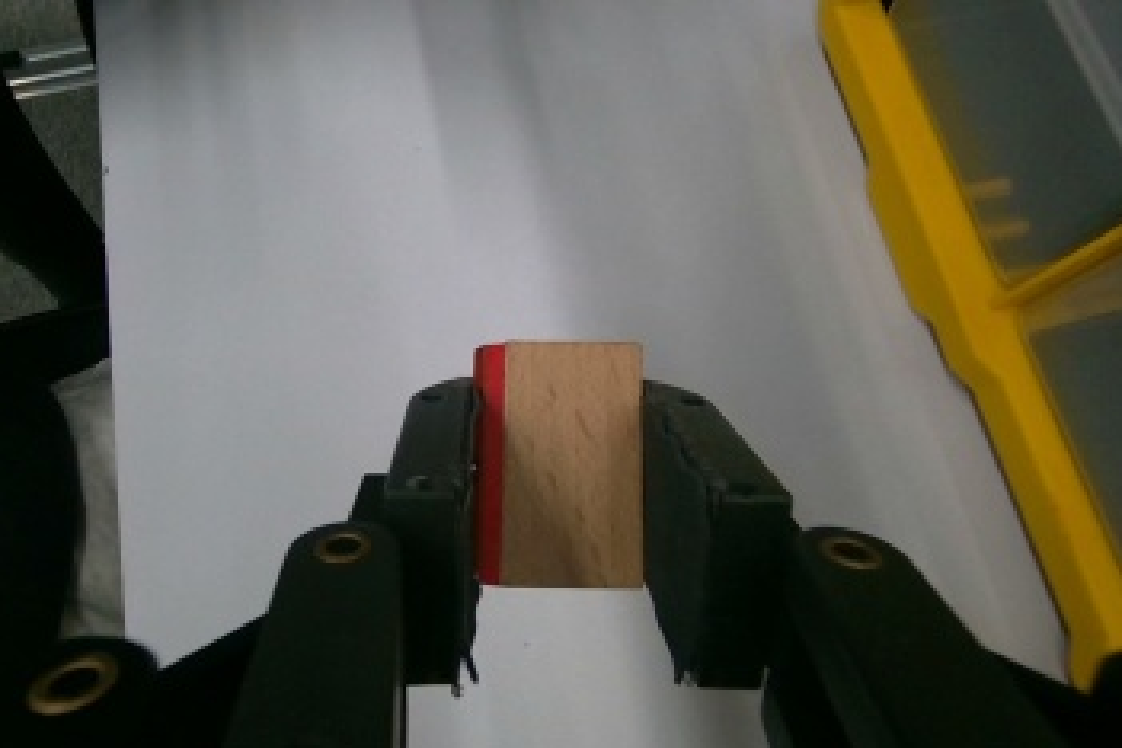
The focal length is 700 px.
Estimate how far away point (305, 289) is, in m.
0.261
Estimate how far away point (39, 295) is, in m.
1.044
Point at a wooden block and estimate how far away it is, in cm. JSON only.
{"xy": [557, 452], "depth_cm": 8.2}
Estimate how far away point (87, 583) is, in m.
0.317
